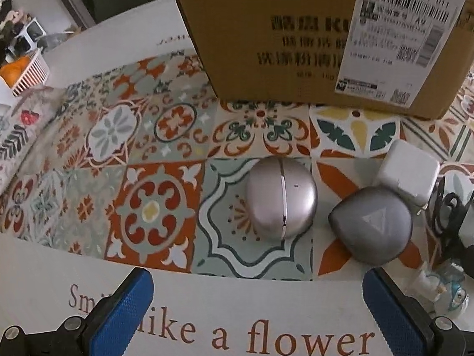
Input: Can you estimate how wide the pale round gadget at (282, 195) actually is, in inches? Leave out the unit.
Output: 2.0
Input: Depth of the pale round gadget at (282, 195) from the viewer, in inches? Leave out the unit.
Output: 6.8
Input: Estimate the camera's range to the patterned tile cloth. I need it in inches. Leave out the unit.
Output: 9.4
Input: How far away does the cardboard box at (266, 1) sit from the point where this was shot, in inches? Leave out the unit.
Output: 5.1
